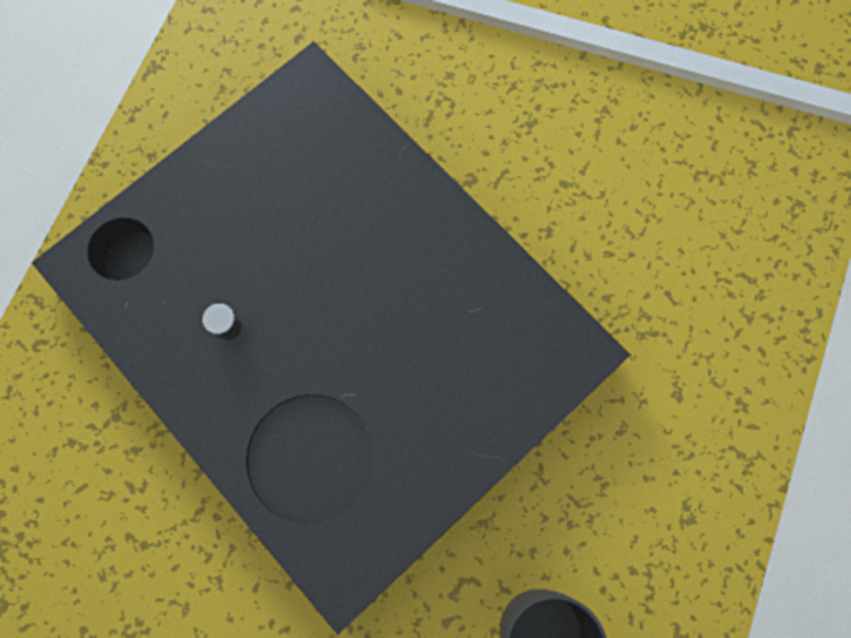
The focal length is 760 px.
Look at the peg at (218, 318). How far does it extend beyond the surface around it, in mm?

Approximately 15mm.

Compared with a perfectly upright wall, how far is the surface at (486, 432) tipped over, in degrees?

Approximately 90 degrees.

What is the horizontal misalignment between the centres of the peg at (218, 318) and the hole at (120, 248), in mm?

Approximately 64mm.

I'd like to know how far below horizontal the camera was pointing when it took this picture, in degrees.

Approximately 75 degrees.

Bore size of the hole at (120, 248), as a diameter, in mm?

Approximately 31mm.

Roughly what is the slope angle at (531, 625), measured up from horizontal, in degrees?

Approximately 0 degrees.

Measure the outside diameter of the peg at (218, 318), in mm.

Approximately 13mm.

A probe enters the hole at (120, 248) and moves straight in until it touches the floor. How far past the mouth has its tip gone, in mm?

Approximately 19mm.

